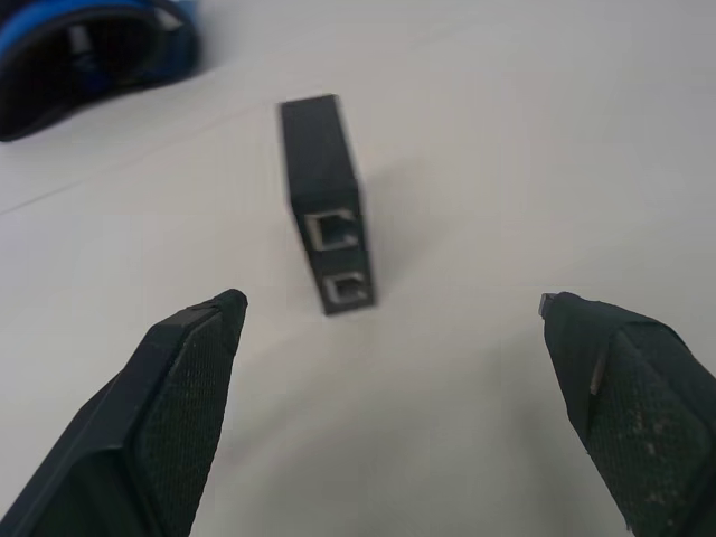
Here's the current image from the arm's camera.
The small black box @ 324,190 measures 0.7 inches across.
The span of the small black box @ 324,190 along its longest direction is 2.7 inches.
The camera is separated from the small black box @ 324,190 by 4.4 inches.
